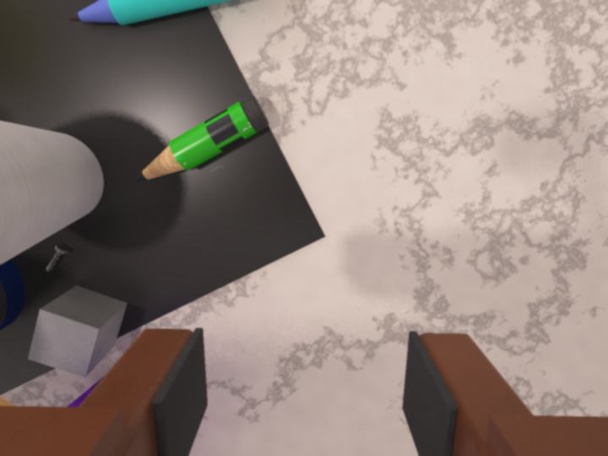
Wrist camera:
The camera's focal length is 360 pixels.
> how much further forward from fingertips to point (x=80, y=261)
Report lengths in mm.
134 mm
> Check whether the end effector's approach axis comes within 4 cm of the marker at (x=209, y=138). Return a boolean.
false
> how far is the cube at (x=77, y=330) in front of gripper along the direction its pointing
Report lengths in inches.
3.9 in
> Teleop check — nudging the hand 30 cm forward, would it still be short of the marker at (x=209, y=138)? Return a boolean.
false
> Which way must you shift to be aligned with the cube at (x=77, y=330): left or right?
left
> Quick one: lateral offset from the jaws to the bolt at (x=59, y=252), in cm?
15.3 cm left
